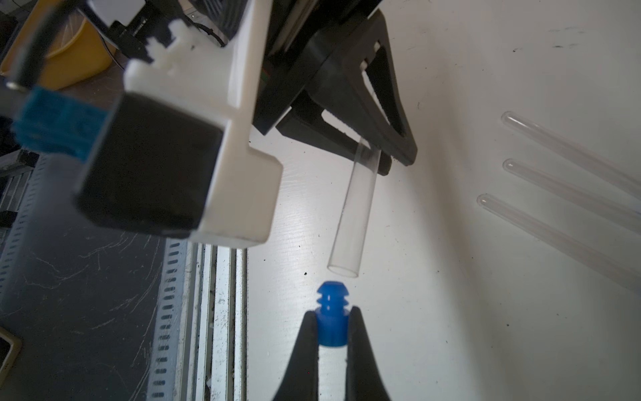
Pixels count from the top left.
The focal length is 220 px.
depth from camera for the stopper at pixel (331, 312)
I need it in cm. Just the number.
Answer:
8.9
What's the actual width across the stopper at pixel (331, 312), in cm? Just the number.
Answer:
1.3
